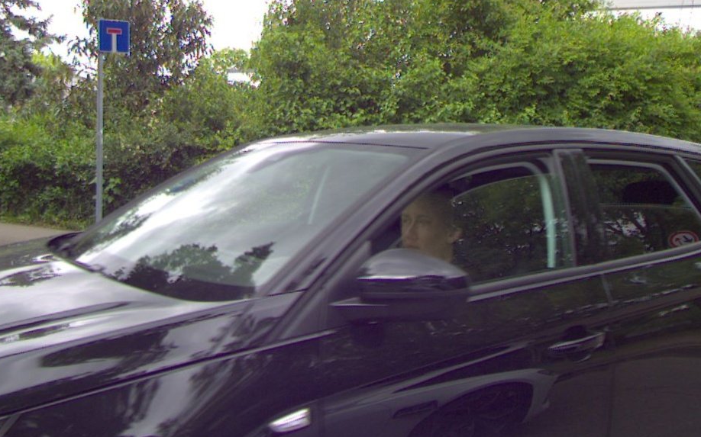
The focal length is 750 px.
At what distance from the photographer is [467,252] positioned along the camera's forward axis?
3574mm

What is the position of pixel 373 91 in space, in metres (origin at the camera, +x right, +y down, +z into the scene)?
(0.31, -1.74, 10.69)

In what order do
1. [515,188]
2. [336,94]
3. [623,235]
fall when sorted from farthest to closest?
[336,94] > [623,235] > [515,188]

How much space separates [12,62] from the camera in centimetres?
2032

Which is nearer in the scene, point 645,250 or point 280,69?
point 645,250

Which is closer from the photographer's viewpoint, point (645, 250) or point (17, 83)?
point (645, 250)

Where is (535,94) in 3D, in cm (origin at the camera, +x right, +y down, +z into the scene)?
(260, -172, 1109)

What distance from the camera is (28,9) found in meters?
21.2

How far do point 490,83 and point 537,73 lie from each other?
0.63 metres

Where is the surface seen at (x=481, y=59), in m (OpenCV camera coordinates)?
(1.86, -2.22, 11.07)

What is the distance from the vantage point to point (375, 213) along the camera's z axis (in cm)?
392

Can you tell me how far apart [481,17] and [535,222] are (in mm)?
9271

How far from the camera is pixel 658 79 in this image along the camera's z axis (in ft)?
37.2

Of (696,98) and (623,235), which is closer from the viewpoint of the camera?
(623,235)

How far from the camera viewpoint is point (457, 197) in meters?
2.48

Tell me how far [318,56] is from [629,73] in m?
4.31

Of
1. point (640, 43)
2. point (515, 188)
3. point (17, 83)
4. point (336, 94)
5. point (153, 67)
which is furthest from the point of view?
point (17, 83)

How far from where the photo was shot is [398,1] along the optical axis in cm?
1171

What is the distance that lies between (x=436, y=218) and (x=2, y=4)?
22831mm

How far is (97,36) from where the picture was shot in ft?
30.8

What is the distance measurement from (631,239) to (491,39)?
349 inches

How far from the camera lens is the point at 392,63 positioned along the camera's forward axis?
1155 cm

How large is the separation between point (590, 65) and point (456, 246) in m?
8.24
